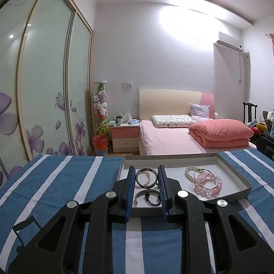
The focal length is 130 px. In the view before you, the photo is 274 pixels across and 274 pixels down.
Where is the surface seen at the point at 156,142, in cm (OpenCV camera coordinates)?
(20.9, 5.5, 139.2)

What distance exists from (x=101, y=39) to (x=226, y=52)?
2628 mm

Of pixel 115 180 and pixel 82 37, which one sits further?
pixel 82 37

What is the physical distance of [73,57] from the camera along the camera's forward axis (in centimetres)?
134.4

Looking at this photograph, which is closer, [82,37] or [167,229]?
[167,229]

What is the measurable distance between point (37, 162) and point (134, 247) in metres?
0.472

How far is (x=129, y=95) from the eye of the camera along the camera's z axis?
219.0cm

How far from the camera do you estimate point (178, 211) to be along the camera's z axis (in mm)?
64

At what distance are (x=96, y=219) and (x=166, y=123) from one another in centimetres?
186.7

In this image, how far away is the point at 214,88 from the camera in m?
2.163

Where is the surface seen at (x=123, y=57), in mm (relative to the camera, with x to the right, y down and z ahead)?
(-258, -1388, 1975)

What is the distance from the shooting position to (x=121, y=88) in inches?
84.55

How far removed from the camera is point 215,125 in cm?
120.7

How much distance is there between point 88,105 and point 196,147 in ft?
5.948

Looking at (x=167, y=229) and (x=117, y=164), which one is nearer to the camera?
(x=167, y=229)

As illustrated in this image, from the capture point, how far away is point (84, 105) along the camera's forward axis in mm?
1936

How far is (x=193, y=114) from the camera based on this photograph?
2.141 metres
